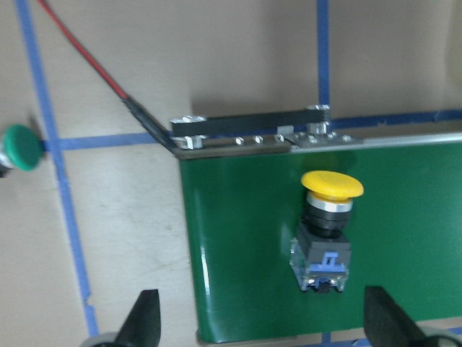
If the picture were rotated 90 degrees to the left, would the green button @ column 23, row 148 sit above or below the yellow button @ column 330, row 186? -> Below
To guard the green button @ column 23, row 148 against a sideways collision with the yellow button @ column 330, row 186, on which side of the green button @ column 23, row 148 should a bumper go, left or right? -> Right
